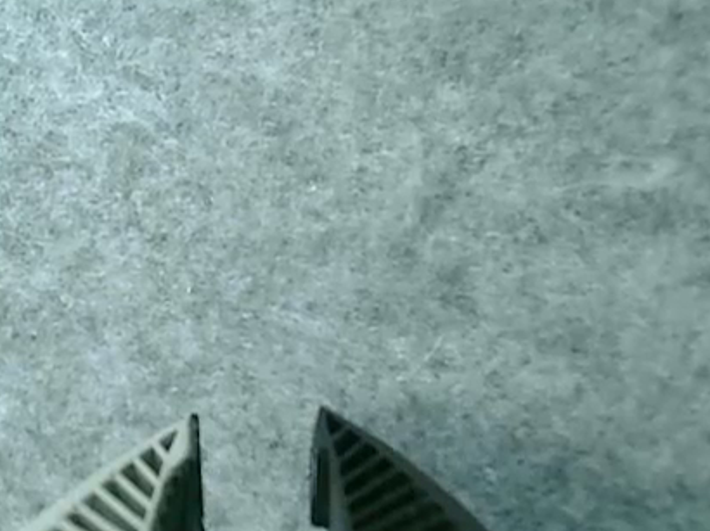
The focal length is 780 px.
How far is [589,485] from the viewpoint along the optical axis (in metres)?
0.139

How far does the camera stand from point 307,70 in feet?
0.555

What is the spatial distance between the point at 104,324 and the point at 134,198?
2.9cm

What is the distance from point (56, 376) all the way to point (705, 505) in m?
0.128

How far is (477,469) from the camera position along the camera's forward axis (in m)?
0.144

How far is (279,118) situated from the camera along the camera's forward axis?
168 mm

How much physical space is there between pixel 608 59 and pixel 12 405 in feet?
0.464

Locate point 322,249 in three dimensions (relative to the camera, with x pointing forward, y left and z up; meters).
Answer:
(0.159, 0.007, 0.003)

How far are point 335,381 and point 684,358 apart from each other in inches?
2.44

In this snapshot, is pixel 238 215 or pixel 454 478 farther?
pixel 238 215

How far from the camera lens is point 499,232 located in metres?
0.153

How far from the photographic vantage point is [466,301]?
0.151 m

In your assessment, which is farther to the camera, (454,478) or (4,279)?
(4,279)

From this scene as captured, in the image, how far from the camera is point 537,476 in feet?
0.464

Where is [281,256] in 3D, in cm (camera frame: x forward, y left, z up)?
(16.1, 1.5, 0.2)

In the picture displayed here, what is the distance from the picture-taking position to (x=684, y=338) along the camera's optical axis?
142 mm

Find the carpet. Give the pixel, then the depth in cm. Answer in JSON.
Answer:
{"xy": [421, 153], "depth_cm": 16.0}
